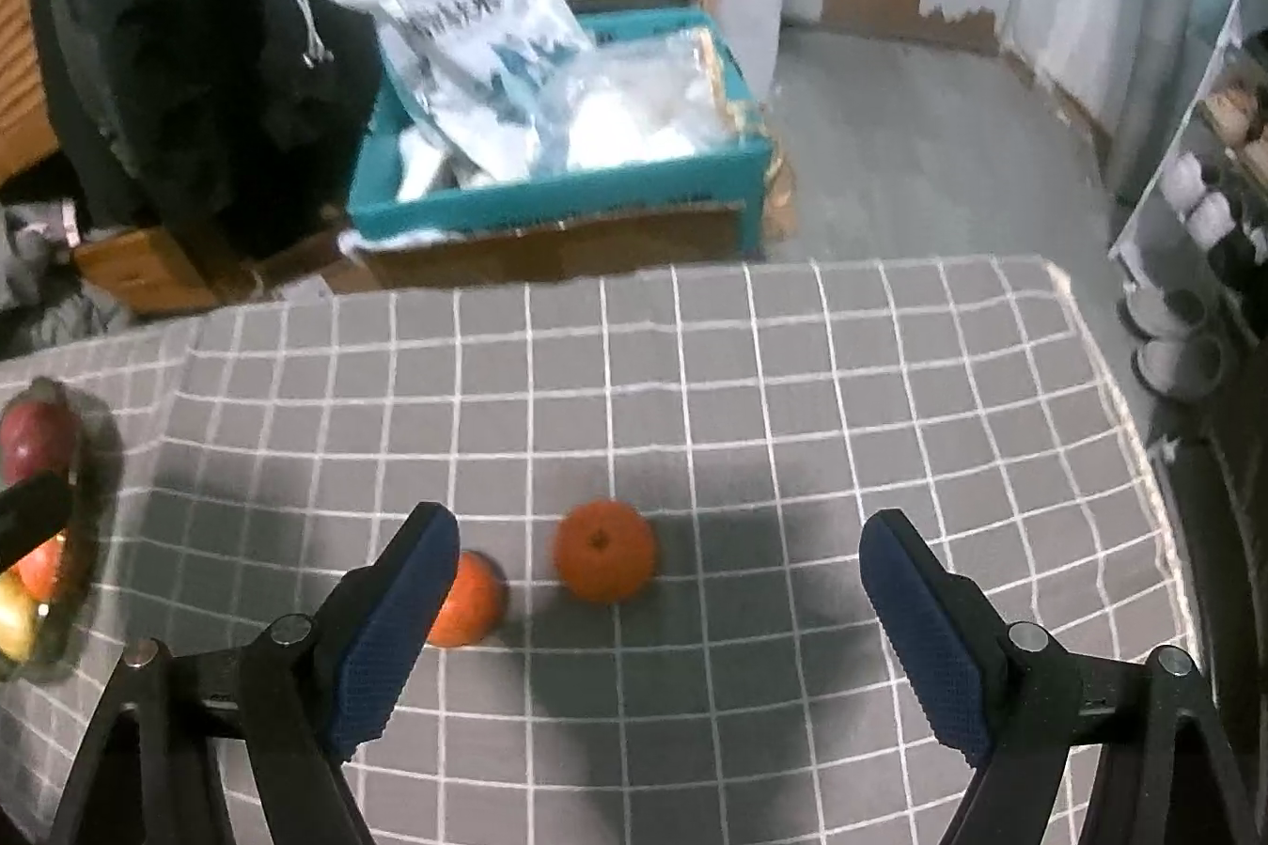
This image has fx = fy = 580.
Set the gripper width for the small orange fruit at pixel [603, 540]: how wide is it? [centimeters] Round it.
4 cm wide.

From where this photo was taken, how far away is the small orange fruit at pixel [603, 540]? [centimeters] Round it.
It's about 22 cm away.

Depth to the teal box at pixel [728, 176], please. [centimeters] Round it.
The teal box at pixel [728, 176] sits about 44 cm away.

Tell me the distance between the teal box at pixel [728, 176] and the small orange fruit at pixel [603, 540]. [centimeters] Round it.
approx 32 cm

